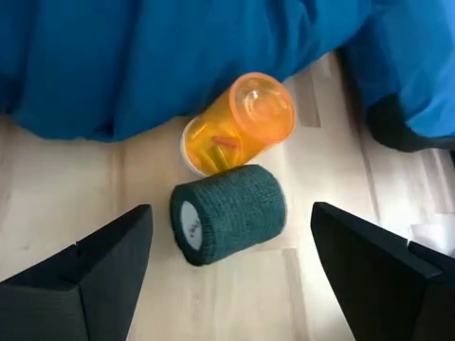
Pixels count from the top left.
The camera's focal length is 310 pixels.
Prompt: Would the dark blue cloth @ 127,56 mostly fit inside a crop of the image's right half?
Response: no

Prompt: Looking from the bottom of the picture upward, is the dark green tape roll seen earlier than the orange vial?
Response: yes

